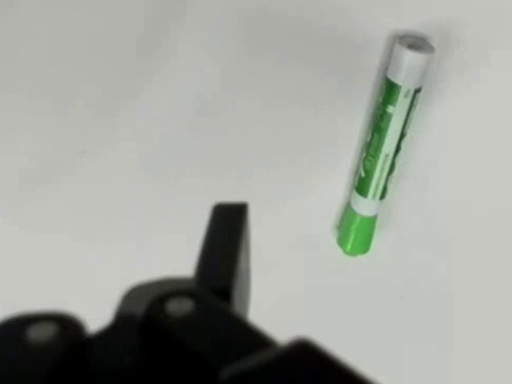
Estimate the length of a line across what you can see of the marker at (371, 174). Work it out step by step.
True size ≈ 11.8 cm
Edges: (345, 253), (418, 35)
Size in pixels = √((418 - 345)² + (253 - 35)²) = 230 px
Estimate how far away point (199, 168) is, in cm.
38.1
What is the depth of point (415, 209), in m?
0.407
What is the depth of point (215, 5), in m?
0.339
